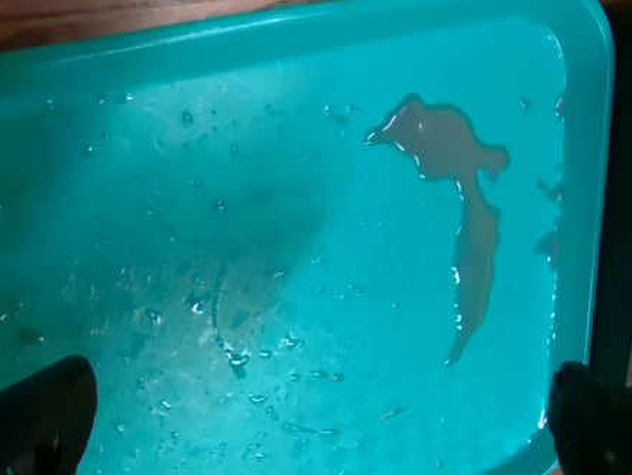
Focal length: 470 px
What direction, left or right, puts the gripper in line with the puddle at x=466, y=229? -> right
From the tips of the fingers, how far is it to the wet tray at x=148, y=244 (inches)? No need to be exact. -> about 4 in
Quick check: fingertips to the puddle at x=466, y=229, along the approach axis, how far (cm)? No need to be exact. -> about 13 cm
